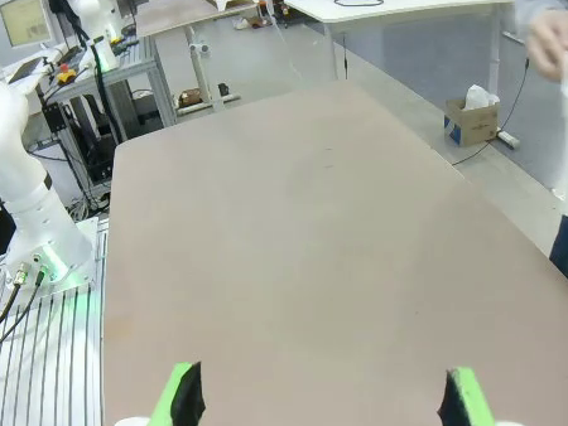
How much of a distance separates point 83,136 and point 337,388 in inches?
101.23

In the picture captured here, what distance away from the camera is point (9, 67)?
2.808m

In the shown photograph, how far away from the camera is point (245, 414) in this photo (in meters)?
0.456

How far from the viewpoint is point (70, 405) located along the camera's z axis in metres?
0.651

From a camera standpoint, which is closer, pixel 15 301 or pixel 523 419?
pixel 523 419

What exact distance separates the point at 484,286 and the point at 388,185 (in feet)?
0.850

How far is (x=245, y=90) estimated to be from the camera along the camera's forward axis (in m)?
3.720

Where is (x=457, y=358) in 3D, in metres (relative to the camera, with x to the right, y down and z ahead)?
(0.194, 0.162, 0.462)

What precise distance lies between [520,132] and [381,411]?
267.5cm

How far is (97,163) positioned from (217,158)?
205.7 cm

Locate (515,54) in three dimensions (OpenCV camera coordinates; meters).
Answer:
(2.160, -1.511, 3.701)

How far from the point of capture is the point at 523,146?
2.463m

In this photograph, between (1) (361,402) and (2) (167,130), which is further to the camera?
(2) (167,130)

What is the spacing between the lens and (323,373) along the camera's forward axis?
48.2 cm

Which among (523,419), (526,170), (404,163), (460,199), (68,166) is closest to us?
(523,419)

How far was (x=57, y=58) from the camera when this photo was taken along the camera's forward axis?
253.4 centimetres

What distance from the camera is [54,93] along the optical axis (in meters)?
2.153

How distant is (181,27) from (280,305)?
1.936 meters

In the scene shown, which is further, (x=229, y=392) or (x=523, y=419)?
(x=229, y=392)

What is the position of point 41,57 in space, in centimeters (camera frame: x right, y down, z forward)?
(-165.9, -107.8, 267.1)

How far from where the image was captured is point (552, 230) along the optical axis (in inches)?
73.68

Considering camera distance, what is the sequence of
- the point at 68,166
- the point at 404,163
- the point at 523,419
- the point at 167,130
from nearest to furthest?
1. the point at 523,419
2. the point at 404,163
3. the point at 167,130
4. the point at 68,166

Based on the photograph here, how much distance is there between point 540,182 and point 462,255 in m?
1.961
